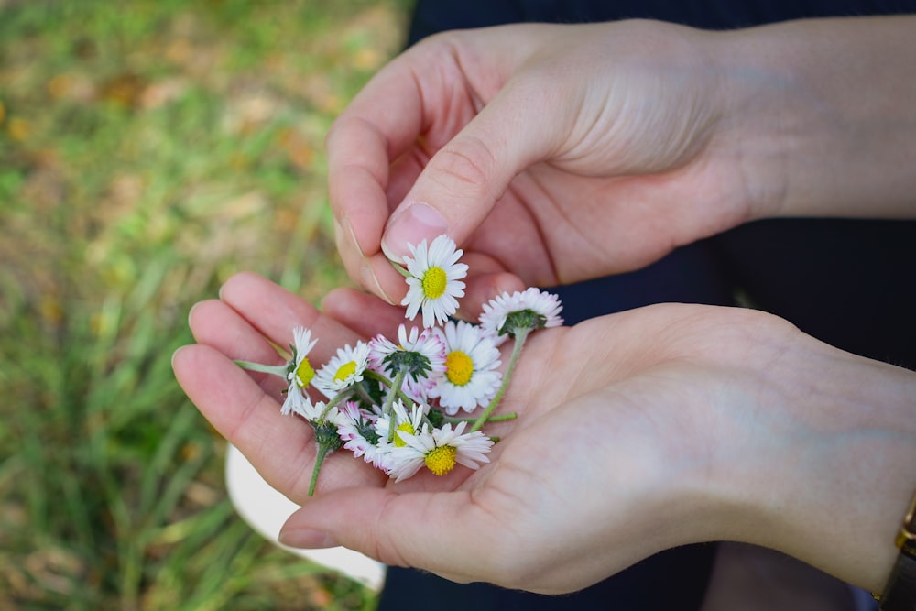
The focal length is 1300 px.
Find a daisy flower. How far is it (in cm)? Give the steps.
Location: (439, 452)
Edge pixels: (388, 461), (492, 441)
Span in the image = √((492 − 388)² + (461 − 441)²) = 106 px
Physical span ≈ 2.4 cm
Distance = focal length × physical span ÷ span in the image = 1300 × 2.4 ÷ 106 = 29.4 cm
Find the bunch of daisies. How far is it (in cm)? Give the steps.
Location: (415, 375)
Edge pixels: (316, 438), (555, 295)
Span in the image = √((555 − 316)² + (438 − 295)²) = 279 px
Physical span ≈ 6.9 cm
Distance = focal length × physical span ÷ span in the image = 1300 × 6.9 ÷ 279 = 32.2 cm
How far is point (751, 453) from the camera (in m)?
0.278
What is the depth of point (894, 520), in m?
0.273
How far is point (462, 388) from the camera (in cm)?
32.8
